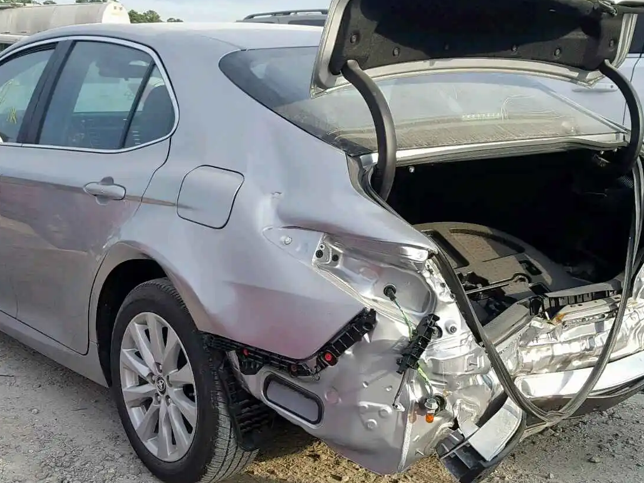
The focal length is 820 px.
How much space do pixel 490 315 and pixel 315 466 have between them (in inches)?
35.7

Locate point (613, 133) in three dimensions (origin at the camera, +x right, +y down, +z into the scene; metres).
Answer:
(1.19, -0.44, 3.43)

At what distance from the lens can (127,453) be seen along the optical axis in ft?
10.8

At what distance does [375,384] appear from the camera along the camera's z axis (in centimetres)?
235

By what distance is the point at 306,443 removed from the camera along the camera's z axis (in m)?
3.37

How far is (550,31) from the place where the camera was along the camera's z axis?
9.91 ft

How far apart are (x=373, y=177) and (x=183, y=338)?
0.88m

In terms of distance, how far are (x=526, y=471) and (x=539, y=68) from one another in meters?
1.56

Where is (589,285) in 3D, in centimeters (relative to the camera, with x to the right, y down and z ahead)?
(101, 17, 316)

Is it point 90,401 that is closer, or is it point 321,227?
point 321,227

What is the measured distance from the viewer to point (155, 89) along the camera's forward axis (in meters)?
3.17

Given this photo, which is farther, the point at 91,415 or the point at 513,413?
the point at 91,415

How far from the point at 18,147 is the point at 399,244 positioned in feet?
7.24

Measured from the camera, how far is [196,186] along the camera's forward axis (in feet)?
9.10

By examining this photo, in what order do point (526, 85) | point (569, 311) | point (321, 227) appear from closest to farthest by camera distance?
1. point (321, 227)
2. point (569, 311)
3. point (526, 85)

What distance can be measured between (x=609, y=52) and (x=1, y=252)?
277 cm

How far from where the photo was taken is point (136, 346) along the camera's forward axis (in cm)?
310

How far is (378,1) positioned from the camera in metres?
2.56

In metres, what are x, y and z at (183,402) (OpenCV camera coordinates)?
(-0.50, 0.58, 2.91)

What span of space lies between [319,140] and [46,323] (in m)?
1.70

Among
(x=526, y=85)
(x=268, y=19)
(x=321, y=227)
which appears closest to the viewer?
(x=321, y=227)

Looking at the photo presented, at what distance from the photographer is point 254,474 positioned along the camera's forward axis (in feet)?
10.4
